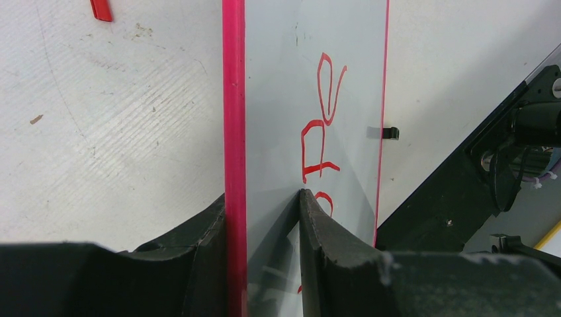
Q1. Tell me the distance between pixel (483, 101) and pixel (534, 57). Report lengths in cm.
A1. 10.9 cm.

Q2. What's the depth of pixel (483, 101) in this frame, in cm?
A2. 39.8 cm.

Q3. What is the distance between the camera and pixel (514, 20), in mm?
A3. 393 mm.

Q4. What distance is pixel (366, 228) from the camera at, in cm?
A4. 31.1 cm.

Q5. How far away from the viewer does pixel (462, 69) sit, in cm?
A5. 37.9 cm.

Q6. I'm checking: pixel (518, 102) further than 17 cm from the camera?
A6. Yep.

